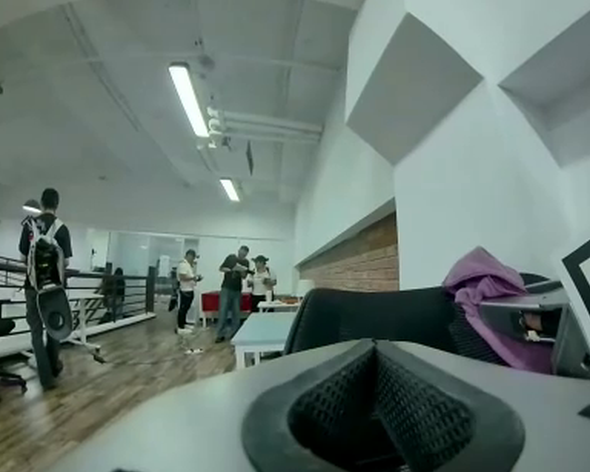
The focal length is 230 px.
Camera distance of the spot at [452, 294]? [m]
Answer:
About 0.215 m.
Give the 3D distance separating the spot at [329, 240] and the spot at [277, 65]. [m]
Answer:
Straight line: 1.866 m.
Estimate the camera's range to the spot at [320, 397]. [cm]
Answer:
The camera is 7.4 cm from the spot at [320, 397].
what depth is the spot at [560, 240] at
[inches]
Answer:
Roughly 9.0 in from the viewpoint.
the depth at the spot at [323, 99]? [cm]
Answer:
The spot at [323, 99] sits about 243.7 cm away.
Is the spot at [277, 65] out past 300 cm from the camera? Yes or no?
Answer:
No.
